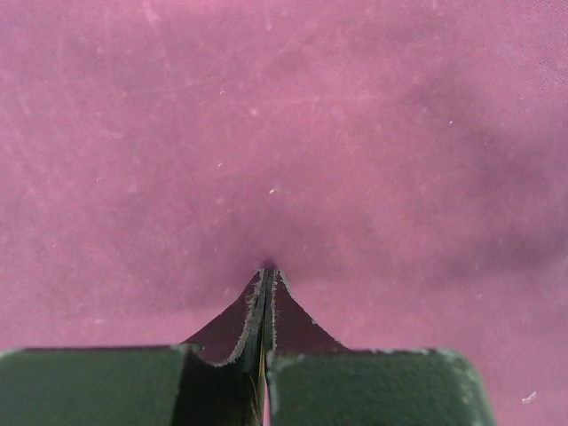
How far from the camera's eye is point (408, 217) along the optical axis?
0.144 meters

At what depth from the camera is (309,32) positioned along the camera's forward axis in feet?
0.376

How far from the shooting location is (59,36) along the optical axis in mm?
110

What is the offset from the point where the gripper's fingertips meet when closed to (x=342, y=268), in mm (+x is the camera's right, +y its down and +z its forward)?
(31, -1, 4)

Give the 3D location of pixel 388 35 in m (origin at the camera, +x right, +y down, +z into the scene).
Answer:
(0.033, -0.061, 0.117)

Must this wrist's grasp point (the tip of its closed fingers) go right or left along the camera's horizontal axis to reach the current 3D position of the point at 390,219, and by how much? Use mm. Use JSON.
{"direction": "right", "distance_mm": 50}

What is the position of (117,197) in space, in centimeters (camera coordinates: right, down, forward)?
(-6.6, -0.7, 13.3)

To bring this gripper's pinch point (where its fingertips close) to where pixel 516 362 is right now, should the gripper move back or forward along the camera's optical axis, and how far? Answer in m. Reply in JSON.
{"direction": "forward", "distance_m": 0.033}

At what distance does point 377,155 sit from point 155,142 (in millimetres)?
83

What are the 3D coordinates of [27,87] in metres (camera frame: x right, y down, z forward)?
(-0.089, -0.043, 0.116)

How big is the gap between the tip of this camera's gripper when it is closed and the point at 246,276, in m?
0.011

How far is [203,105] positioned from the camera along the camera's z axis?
12.2cm

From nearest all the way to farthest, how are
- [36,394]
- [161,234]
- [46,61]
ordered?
[36,394] < [46,61] < [161,234]

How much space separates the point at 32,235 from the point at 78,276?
2.4cm

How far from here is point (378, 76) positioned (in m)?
0.122

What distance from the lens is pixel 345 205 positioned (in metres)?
0.140

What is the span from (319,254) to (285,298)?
45 mm

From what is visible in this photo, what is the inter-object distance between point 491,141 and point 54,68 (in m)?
0.159

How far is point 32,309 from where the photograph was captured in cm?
14.9

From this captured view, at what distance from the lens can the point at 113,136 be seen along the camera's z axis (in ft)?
0.406

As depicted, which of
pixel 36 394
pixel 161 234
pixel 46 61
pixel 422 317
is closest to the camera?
pixel 36 394

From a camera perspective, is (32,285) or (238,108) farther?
(32,285)

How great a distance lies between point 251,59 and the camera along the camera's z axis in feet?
0.383

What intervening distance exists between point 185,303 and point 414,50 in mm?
136

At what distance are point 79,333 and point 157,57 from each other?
12.5cm

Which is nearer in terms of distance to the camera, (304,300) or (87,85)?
(87,85)

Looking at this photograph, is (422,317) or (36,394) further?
(422,317)
